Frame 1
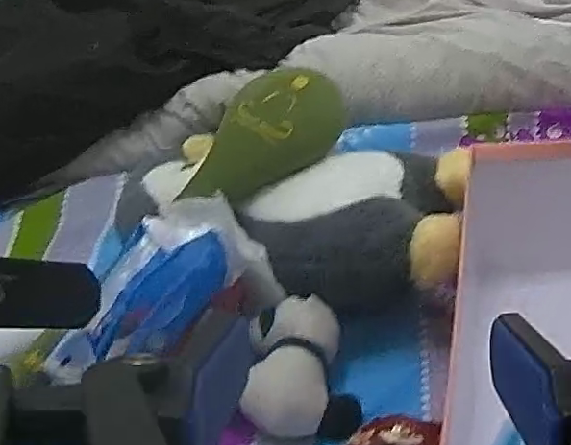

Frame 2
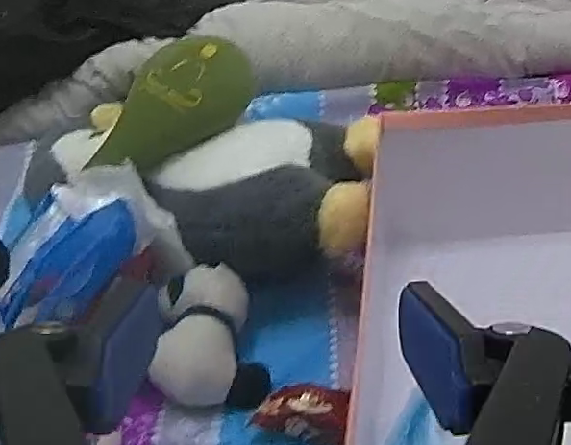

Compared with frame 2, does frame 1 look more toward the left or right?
left

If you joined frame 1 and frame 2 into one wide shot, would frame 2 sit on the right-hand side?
yes

